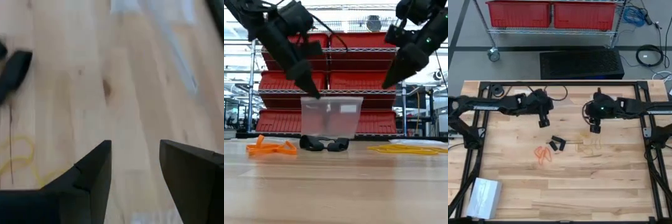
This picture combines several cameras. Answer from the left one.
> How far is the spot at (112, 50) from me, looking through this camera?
The spot at (112, 50) appears at a camera distance of 29.9 cm.
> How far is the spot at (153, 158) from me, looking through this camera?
The spot at (153, 158) appears at a camera distance of 24.9 cm.
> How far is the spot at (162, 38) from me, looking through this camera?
The spot at (162, 38) appears at a camera distance of 33.0 cm.
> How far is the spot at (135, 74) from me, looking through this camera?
The spot at (135, 74) appears at a camera distance of 29.1 cm.
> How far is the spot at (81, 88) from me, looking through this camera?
The spot at (81, 88) appears at a camera distance of 26.6 cm.
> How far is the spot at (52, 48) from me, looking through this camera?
The spot at (52, 48) appears at a camera distance of 27.9 cm.
